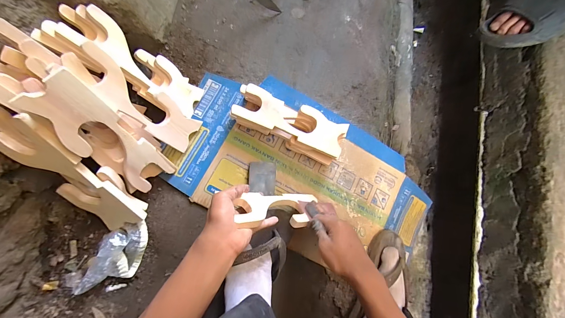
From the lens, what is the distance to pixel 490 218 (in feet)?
1.855

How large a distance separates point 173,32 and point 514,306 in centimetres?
92.6

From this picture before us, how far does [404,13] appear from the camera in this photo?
0.849 metres

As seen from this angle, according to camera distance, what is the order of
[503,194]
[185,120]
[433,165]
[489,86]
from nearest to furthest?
[185,120], [503,194], [489,86], [433,165]

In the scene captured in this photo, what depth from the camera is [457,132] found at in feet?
2.273

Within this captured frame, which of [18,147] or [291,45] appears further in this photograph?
[291,45]

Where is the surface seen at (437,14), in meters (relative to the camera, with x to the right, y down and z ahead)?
(0.534, -0.497, 0.831)

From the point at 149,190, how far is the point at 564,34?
3.006 ft

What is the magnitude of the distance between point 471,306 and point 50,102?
88.9 centimetres

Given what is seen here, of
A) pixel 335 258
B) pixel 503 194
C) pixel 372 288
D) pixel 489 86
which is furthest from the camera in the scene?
pixel 489 86

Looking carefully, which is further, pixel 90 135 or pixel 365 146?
pixel 365 146

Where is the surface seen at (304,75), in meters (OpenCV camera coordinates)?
(0.051, -0.193, 0.555)

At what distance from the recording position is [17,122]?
30.8 cm

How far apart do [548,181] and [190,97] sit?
0.742 meters

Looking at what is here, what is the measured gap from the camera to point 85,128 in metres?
0.392

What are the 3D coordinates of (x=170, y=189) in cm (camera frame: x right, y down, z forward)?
(-21.9, 6.0, 47.4)

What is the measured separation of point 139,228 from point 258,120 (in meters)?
0.296

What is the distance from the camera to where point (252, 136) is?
51.1cm

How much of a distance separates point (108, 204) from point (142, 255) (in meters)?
0.116

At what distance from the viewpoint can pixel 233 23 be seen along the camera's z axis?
0.558 m

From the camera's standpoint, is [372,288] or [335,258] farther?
[335,258]

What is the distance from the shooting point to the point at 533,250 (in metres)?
0.487

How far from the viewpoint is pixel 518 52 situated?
0.567m
